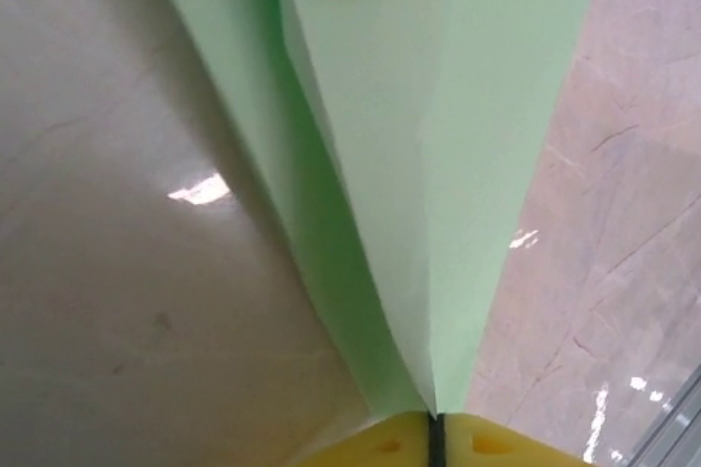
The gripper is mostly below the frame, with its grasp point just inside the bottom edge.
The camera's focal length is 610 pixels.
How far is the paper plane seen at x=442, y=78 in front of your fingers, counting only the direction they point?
1.9 cm.
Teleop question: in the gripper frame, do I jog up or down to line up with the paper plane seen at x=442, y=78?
Up.
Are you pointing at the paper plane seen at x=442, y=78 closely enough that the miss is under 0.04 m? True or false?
False.
